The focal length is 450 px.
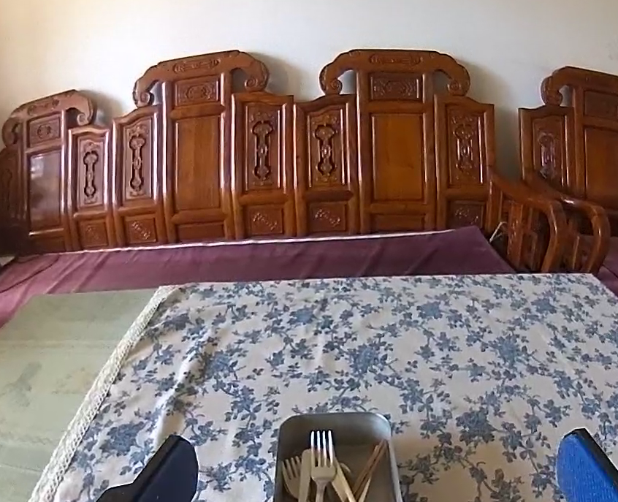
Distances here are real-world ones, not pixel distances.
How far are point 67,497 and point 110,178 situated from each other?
141.1cm

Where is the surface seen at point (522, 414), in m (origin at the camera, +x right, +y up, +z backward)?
(0.278, -0.212, -0.513)

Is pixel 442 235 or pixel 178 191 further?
pixel 178 191

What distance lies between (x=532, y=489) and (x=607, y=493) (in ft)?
1.39

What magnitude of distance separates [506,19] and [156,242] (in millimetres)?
1538

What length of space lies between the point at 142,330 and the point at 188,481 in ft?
2.45

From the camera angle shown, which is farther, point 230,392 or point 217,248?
point 217,248

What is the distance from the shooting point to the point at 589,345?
64.2 cm

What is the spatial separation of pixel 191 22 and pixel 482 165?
3.941 ft

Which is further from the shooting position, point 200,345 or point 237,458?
point 200,345

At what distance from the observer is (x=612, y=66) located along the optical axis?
138.3cm

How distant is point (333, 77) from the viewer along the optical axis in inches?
59.11

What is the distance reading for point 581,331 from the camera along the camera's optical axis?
26.96 inches

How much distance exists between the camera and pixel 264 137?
1560 mm

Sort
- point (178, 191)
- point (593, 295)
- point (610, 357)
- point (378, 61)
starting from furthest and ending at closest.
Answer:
point (178, 191), point (378, 61), point (593, 295), point (610, 357)

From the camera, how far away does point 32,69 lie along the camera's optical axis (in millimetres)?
1583

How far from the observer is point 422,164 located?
59.72 inches

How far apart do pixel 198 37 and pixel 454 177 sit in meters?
1.08

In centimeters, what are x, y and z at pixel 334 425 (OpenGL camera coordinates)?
(2.6, -19.9, -48.6)

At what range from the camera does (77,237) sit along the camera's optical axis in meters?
1.66

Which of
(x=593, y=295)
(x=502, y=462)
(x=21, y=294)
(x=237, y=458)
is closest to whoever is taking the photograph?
(x=502, y=462)

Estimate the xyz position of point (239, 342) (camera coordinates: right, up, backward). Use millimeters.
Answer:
(-119, -151, -741)

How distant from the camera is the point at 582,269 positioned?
1.02 meters
